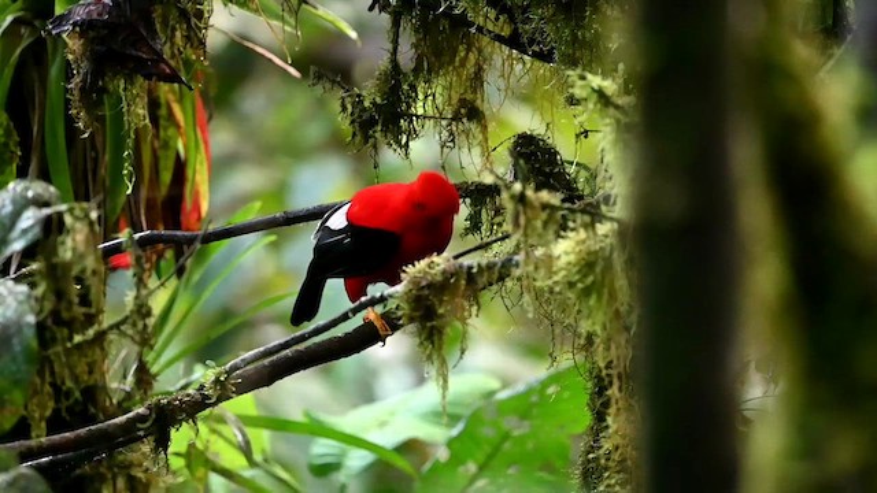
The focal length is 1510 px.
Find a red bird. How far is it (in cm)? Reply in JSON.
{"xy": [378, 238], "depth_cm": 201.5}
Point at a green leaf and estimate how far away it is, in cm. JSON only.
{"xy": [399, 422], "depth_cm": 263.8}
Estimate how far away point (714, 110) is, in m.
0.99
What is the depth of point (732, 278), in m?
0.99
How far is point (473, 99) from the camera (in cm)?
185.8
